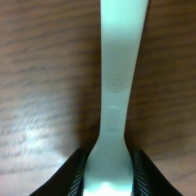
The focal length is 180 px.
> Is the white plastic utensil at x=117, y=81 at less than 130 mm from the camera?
yes
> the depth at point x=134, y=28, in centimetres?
7.0
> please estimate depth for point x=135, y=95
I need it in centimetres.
8.9
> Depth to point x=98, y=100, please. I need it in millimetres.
90
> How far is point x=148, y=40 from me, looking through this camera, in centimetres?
8.2
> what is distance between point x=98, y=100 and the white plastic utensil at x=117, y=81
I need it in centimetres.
2.0
